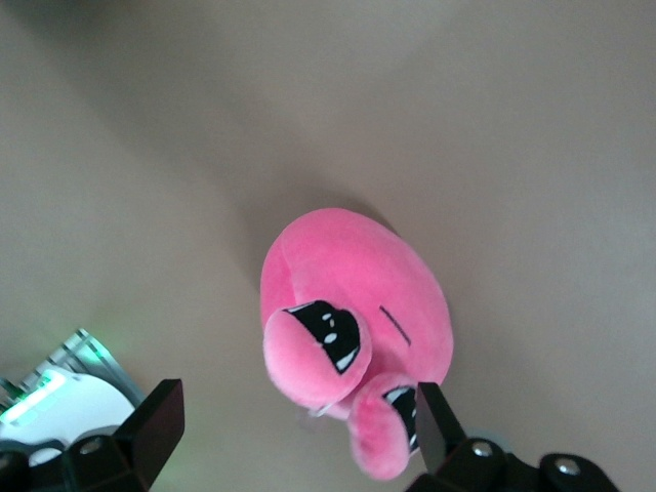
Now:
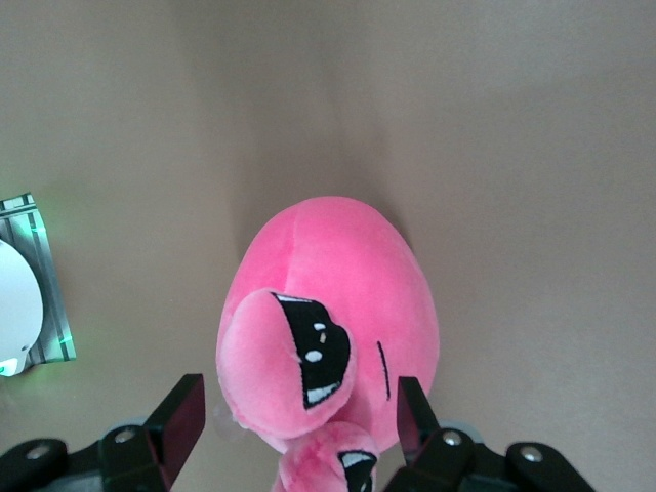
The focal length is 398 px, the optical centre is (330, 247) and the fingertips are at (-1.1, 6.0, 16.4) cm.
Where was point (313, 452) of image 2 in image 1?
[363, 403]
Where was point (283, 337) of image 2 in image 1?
[302, 335]
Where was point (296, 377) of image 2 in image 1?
[323, 357]
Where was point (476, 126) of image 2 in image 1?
[385, 105]
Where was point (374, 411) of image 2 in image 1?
[402, 357]
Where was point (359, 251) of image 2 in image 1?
[337, 248]
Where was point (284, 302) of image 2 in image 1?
[294, 312]
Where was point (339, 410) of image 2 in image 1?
[370, 366]
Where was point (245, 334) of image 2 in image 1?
[276, 345]
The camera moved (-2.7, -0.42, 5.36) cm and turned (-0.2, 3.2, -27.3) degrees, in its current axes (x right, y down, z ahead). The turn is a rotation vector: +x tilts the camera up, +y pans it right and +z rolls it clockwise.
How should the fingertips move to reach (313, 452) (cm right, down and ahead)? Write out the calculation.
Match in image 1: (363, 403)
Lens distortion: small
Without the rotation = (363, 403) rotated by (0.2, -3.2, 27.3) degrees = (267, 394)
Shift in y = 394 - 452 = -58 px
Pixels from centre = 394 - 247 = 147 px
Depth = (focal length × move down - pixels from centre × move ahead) / shift = (398 × (-0.42) - 147 × 5.36) / (-58) = (-167.16 - 787.92) / (-58) = -955.08 / (-58) = 16.5 cm
Right of the camera = (x - centre x) × depth / focal length = (313 - 330) × 16.5 / 398 = -0.7 cm
Down from the camera = (y - centre y) × depth / focal length = (452 - 247) × 16.5 / 398 = 8.5 cm
Offset = (right, down, depth) - fingertips = (-0.7, 8.5, 16.5) - (-1.1, 6.0, 16.4) = (0.4, 2.5, 0.1) cm
Between the fingers? no
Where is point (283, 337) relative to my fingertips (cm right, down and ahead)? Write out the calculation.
Match in image 1: (302, 335)
Lens distortion: small
Without the rotation = (302, 335) rotated by (0.2, -3.2, 27.3) degrees = (243, 306)
Shift in x = 243 - 283 = -40 px
Pixels from centre = 243 - 330 = -87 px
Depth = (focal length × move right - pixels from centre × move ahead) / shift = (398 × (-2.7) - (-87) × 5.36) / (-40) = (-1074.6 - (-466.32)) / (-40) = -608.28 / (-40) = 15.2 cm
Right of the camera = (x - centre x) × depth / focal length = (283 - 330) × 15.2 / 398 = -1.8 cm
Down from the camera = (y - centre y) × depth / focal length = (337 - 247) × 15.2 / 398 = 3.4 cm
Offset = (right, down, depth) - fingertips = (-1.8, 3.4, 15.2) - (-1.1, 6.0, 16.4) = (-0.7, -2.6, -1.2) cm
Between the fingers? no
